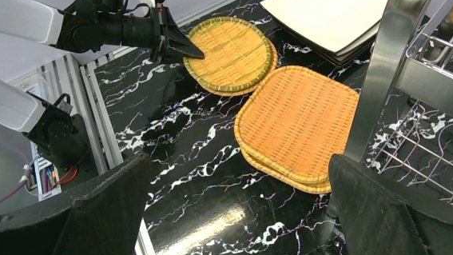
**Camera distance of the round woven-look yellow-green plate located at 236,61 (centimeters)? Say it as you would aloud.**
sixty-four centimetres

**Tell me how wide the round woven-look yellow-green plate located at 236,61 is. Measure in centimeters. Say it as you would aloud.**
fifteen centimetres

